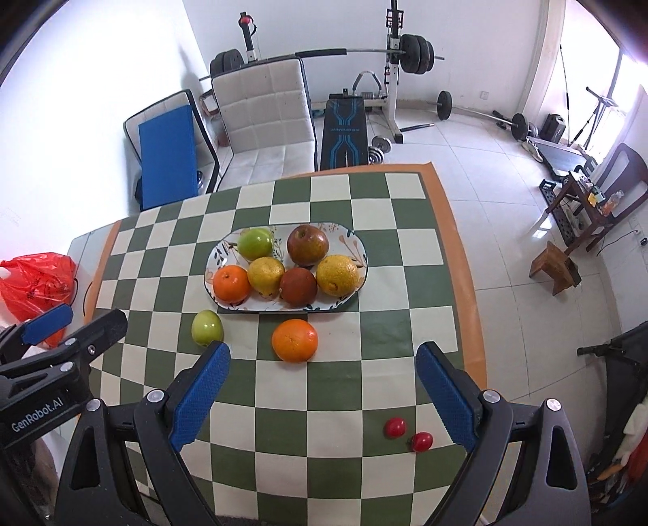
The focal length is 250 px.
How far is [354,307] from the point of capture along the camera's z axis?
0.387m

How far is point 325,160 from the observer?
1.404 m

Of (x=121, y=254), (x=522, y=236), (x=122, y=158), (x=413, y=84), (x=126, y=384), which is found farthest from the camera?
(x=413, y=84)

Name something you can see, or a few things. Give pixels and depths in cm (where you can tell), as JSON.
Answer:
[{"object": "loose green apple", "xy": [207, 327], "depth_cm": 35.2}, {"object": "wooden stool", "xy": [555, 267]}, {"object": "oval patterned plate", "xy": [348, 239], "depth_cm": 41.5}, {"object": "loose orange", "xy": [294, 339], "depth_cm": 32.8}]

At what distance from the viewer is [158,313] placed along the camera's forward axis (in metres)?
0.417

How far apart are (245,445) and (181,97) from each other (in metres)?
1.238

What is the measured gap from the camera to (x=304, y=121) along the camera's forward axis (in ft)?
3.088

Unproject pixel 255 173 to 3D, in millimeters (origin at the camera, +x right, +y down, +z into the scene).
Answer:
(-281, -429, 986)

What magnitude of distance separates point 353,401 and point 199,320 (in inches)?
10.43

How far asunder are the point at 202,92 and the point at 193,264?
190.7 centimetres

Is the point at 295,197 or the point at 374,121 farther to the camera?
the point at 374,121

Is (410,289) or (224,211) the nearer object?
(410,289)

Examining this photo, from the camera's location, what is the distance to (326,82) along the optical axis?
5.387 feet

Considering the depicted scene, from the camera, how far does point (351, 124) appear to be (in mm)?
1462

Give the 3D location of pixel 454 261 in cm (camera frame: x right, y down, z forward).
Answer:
(23.7, -2.2, 40.0)

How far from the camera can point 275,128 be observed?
3.198 feet

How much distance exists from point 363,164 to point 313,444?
1.420 m

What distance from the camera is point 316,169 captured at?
0.981 m
